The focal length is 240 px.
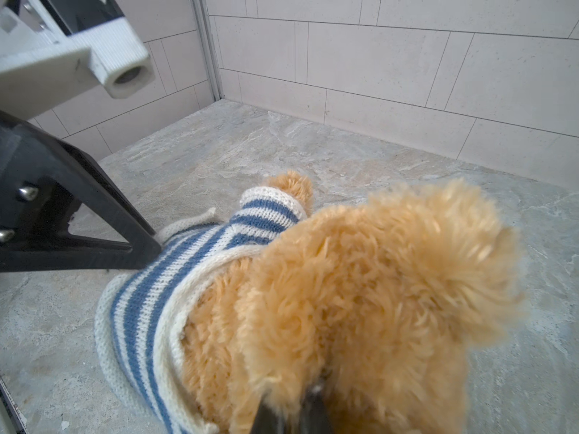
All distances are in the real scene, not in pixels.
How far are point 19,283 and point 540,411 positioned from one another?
0.659 metres

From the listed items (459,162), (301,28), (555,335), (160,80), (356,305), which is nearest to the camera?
(356,305)

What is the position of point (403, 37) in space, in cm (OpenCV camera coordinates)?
(22.1, -32.6, 50.4)

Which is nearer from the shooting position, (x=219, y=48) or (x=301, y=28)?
(x=301, y=28)

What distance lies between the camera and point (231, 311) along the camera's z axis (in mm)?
92

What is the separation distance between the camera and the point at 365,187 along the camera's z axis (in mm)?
475

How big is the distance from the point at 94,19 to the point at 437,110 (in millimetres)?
582

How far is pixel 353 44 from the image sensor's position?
55.8cm

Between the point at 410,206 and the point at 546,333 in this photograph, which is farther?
the point at 546,333

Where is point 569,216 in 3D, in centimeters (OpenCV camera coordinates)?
(45.5, -0.1, 40.7)

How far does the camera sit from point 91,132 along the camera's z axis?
610mm

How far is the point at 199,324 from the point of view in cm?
9.6

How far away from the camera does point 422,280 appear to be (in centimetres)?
7.7

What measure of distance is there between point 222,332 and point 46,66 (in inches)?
5.95

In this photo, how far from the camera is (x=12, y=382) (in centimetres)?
25.5

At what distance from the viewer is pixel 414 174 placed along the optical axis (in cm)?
49.8

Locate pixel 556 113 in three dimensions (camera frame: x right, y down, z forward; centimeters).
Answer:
(45.2, -16.4, 43.7)

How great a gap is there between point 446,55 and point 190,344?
60.5 centimetres

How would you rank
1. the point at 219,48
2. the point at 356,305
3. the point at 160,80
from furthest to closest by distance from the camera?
the point at 219,48 → the point at 160,80 → the point at 356,305

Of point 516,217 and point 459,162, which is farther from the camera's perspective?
point 459,162

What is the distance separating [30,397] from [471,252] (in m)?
0.412

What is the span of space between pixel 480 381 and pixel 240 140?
0.597 metres

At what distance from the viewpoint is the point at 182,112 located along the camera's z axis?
0.784m
